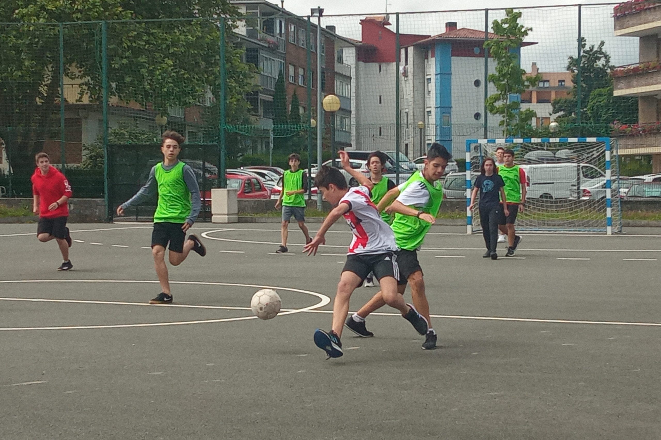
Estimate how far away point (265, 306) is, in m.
8.750
